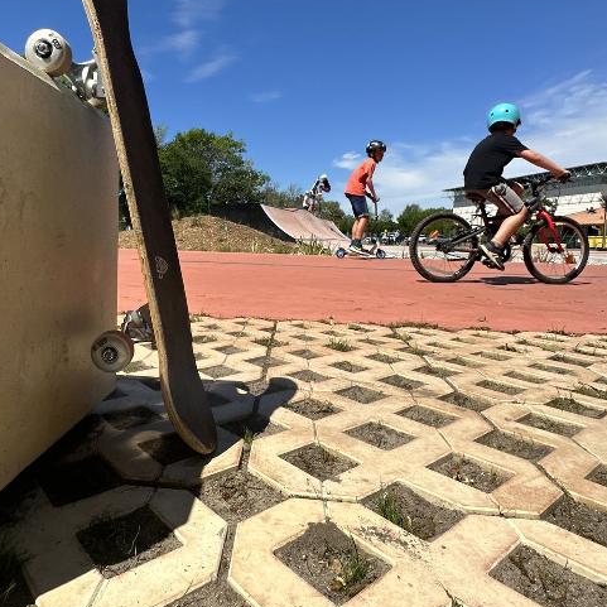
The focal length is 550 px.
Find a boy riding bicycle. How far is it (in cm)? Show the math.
Pixel: (492, 177)
Edge pixels: (497, 268), (506, 104)
Size in the image = sqrt((506 - 497)^2 + (268 - 104)^2) = 164 px
True size: about 118.4 cm
Depth = focal length * true size / size in the image = 550 * 118.4 / 164 = 397.1 cm
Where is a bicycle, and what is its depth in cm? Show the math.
Pixel: (534, 242)
Edge pixels: (409, 245), (587, 239)
Size in the image = sqrt((587 - 409)^2 + (245 - 239)^2) = 178 px
True size: about 140.1 cm
Depth = focal length * true size / size in the image = 550 * 140.1 / 178 = 432.9 cm
